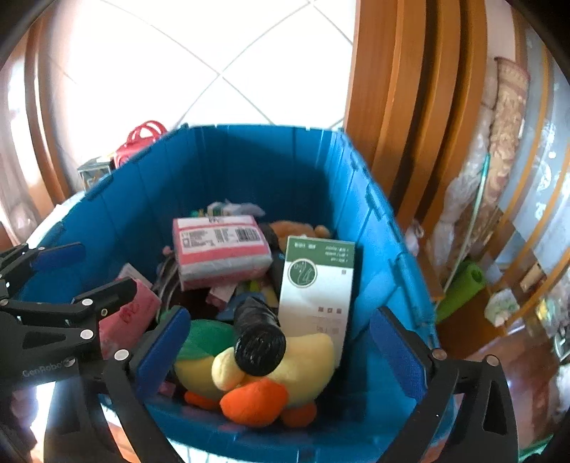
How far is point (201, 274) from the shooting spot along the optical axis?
0.752ft

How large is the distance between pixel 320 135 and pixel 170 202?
1.214 feet

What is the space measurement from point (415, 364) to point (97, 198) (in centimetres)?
36.8

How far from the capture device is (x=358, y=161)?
0.950 ft

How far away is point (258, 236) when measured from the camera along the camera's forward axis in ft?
0.92

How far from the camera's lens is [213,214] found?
1.290 ft

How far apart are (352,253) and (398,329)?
0.481 feet

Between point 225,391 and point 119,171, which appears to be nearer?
point 225,391

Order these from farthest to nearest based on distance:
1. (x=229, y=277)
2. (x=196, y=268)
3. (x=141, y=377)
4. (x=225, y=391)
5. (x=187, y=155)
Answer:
(x=187, y=155)
(x=229, y=277)
(x=196, y=268)
(x=225, y=391)
(x=141, y=377)

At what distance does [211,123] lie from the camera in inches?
26.93

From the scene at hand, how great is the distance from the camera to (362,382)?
0.513 ft

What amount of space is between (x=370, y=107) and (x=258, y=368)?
0.70 meters

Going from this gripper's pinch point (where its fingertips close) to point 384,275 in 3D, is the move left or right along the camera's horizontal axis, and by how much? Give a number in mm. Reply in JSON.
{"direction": "right", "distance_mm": 86}

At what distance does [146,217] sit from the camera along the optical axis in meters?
0.35

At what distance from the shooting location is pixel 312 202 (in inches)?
22.49

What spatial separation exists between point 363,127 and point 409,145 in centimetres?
17.8

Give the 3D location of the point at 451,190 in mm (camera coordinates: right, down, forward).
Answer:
(645, -200, 628)

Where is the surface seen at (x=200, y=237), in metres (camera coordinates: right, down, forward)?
(-0.094, -0.007, 0.244)

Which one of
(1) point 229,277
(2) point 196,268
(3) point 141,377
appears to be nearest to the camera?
(3) point 141,377

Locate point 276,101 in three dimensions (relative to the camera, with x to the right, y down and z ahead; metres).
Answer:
(-0.017, -0.478, 0.632)

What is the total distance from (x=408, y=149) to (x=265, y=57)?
0.56 meters

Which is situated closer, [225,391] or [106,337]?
[225,391]

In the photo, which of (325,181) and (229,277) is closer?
(229,277)

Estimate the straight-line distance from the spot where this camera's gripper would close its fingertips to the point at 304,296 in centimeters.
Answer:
9.6

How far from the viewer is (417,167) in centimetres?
60.8

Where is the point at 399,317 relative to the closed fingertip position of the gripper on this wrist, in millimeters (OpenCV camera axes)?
(85, 18, 7)

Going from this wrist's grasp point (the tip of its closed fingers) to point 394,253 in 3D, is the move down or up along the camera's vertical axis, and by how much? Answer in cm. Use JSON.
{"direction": "up", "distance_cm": 2.8}
